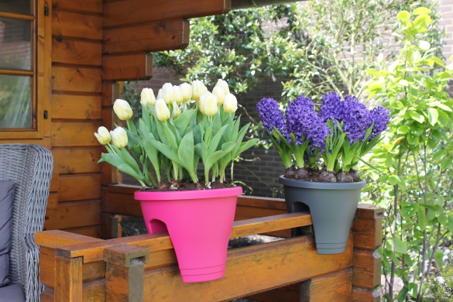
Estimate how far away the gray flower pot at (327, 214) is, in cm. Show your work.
Opposite edges: (280, 182), (365, 182)
Real size ~ 29.8 cm
Size in the image = 365 - 280 = 85 px
Focal length ~ 530 px
Depth = focal length * real size / size in the image = 530 * 29.8 / 85 = 185.8 cm
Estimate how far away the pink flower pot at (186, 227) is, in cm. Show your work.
Opposite edges: (134, 192), (242, 192)
Real size ~ 28.6 cm
Size in the image = 242 - 134 = 108 px
Depth = focal length * real size / size in the image = 530 * 28.6 / 108 = 140.4 cm
